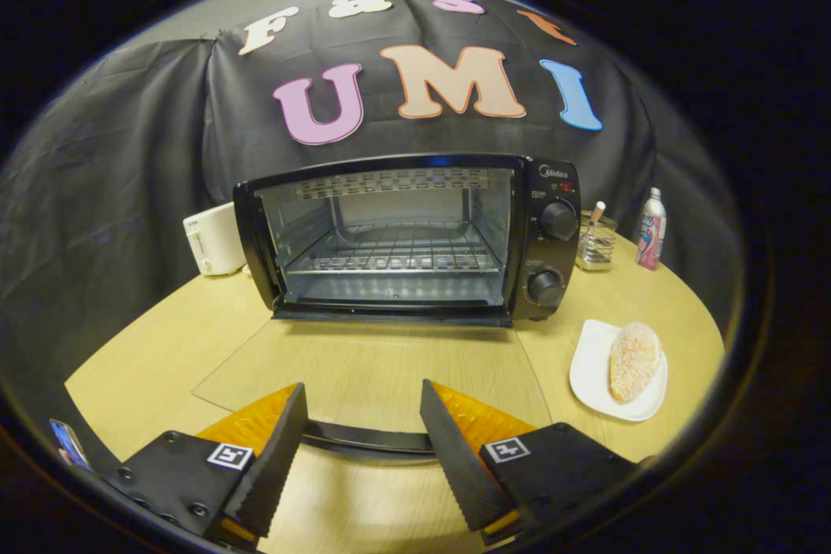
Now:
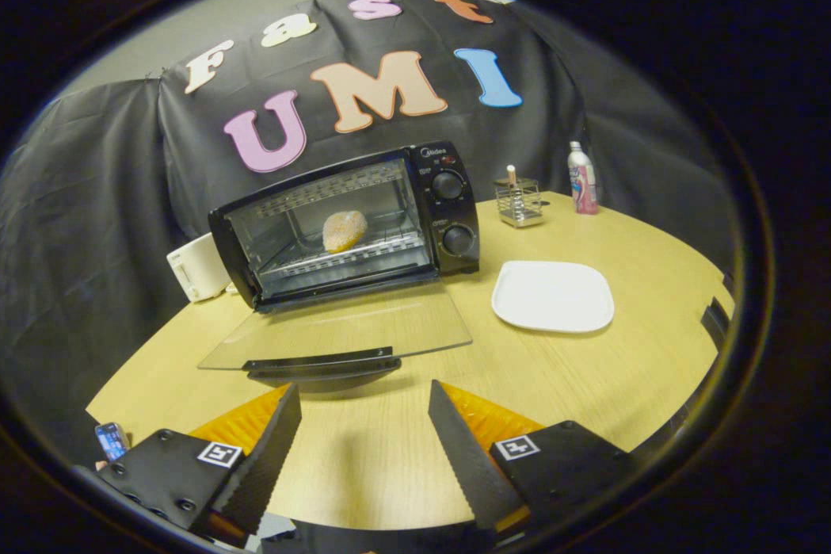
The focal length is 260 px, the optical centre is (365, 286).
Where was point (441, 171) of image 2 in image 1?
[556, 200]
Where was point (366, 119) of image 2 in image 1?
[435, 108]
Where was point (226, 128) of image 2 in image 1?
[276, 93]
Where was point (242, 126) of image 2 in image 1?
[294, 93]
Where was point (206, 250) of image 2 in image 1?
[227, 222]
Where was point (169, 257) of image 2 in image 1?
[186, 222]
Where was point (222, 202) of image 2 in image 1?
[256, 171]
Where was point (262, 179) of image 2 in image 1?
[306, 151]
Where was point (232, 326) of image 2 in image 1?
[241, 325]
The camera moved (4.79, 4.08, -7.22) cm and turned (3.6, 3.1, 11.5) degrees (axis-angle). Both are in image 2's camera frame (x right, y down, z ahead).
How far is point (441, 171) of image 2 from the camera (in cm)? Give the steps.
In image 1: (556, 200)
Lens distortion: too large to triangulate
Depth ≈ 24.7 cm
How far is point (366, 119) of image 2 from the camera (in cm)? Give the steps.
In image 1: (435, 108)
Lens distortion: too large to triangulate
Depth ≈ 61.1 cm
